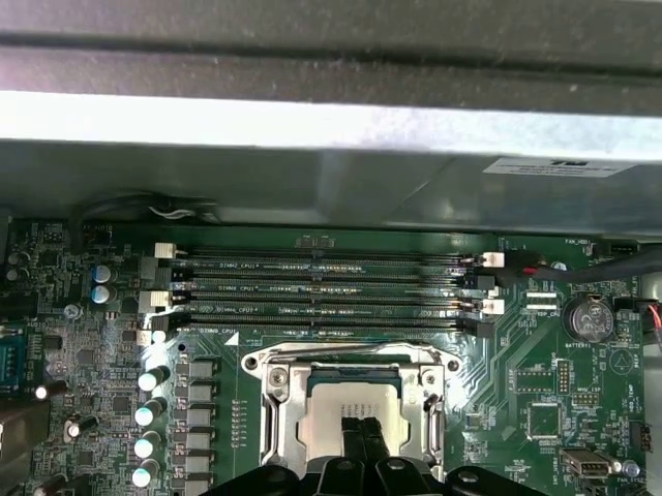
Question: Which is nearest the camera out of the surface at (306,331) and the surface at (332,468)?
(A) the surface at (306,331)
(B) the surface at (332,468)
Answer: (B)

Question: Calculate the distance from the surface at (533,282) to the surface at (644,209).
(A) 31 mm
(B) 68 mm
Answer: (B)

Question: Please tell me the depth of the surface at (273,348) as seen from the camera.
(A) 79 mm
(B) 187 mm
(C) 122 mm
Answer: (B)

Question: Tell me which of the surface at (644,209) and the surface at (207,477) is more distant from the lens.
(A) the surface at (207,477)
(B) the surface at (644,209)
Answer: (A)

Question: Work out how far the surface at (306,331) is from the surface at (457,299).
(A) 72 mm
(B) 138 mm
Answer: (A)

